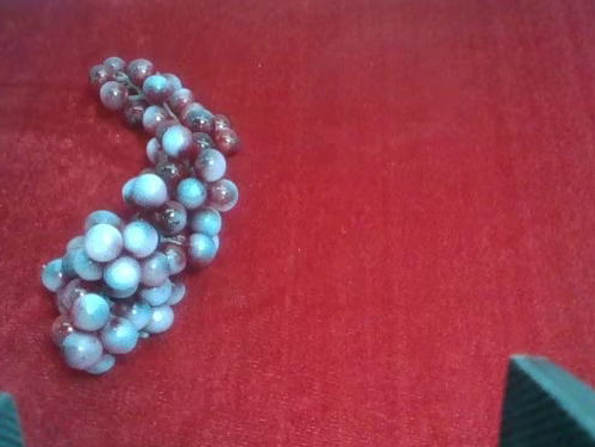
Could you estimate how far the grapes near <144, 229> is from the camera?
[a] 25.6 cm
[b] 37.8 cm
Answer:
b
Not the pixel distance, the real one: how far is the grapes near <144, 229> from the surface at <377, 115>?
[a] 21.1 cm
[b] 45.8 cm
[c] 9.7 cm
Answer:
a
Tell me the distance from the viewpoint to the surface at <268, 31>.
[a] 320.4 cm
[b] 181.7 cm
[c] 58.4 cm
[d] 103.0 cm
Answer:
c
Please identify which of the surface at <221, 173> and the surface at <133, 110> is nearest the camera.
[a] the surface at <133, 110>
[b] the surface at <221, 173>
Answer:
b
